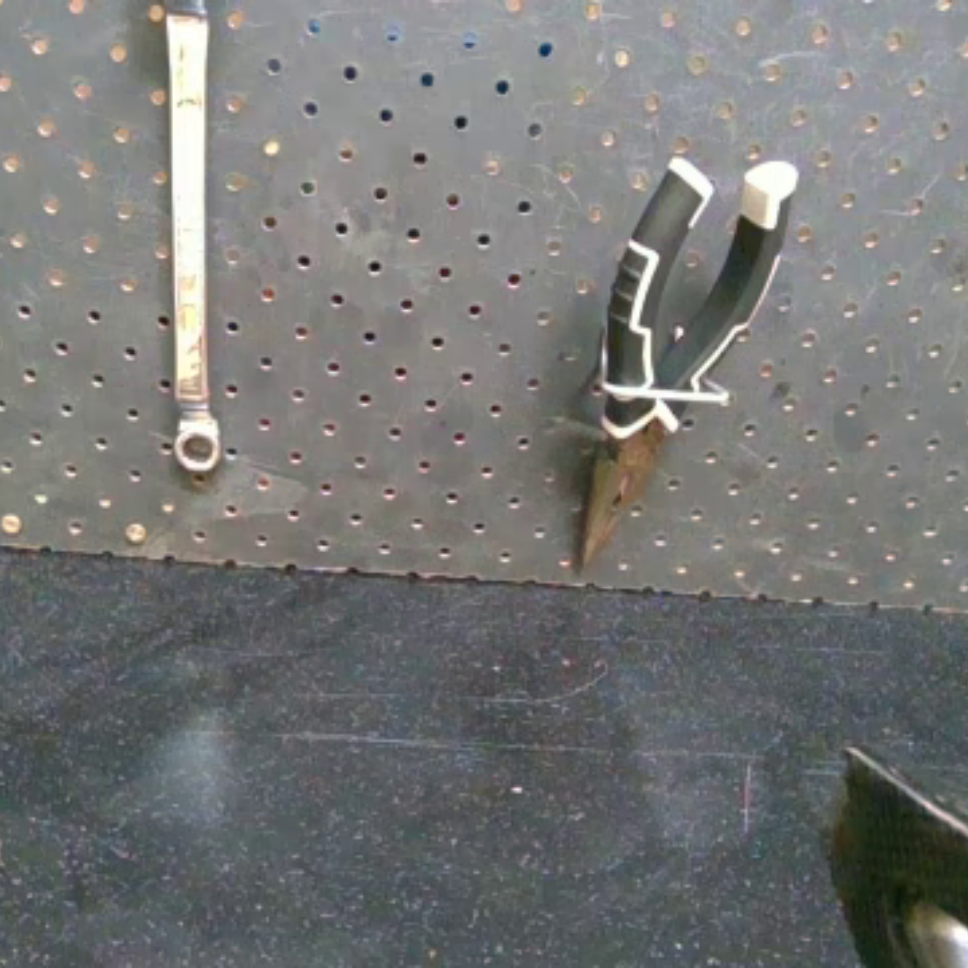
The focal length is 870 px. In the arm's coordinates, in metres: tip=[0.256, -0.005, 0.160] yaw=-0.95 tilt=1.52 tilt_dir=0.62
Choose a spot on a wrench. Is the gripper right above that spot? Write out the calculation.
Wrench: at (186, 229)
Spot straight below the gripper: below the picture
Error right in the picture ≈ -0.088 m
Error up in the picture ≈ 0.245 m
Picture right, in the arm's axes = (cos(yaw), sin(yaw)) = (cos(-0.95), sin(-0.95)) = (0.582, -0.813)
Picture up, in the arm's axes = (-sin(yaw), cos(yaw)) = (0.813, 0.582)
Move = error right * picture right + error up * picture up = -0.088 * (0.582, -0.813) + 0.245 * (0.813, 0.582) = (0.148, 0.214) m
Target = tip + move = (0.256, -0.005) + (0.148, 0.214) = (0.404, 0.209) m
Distance to move = sqrt(0.148^2 + 0.214^2) = 0.260 m
Lined up (within 0.02 m)? 0.260 >= 0.02, so no
